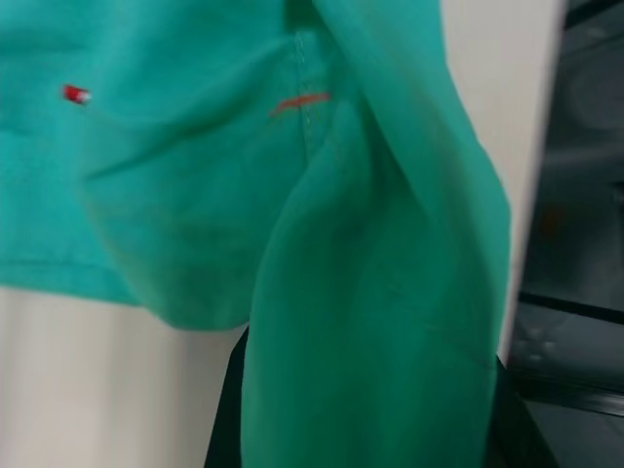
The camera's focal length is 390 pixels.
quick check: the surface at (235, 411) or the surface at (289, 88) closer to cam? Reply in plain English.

Closer: the surface at (235, 411)

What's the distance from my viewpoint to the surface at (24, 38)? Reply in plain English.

Estimated at 12.4 centimeters.

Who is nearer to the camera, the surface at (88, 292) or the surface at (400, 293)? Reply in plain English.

The surface at (400, 293).

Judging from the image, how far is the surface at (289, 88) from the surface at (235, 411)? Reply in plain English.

About 8.2 centimeters, straight-line.

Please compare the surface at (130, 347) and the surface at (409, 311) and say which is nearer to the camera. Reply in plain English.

That would be the surface at (409, 311).

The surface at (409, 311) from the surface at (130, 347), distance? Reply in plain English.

About 9.7 centimeters apart.

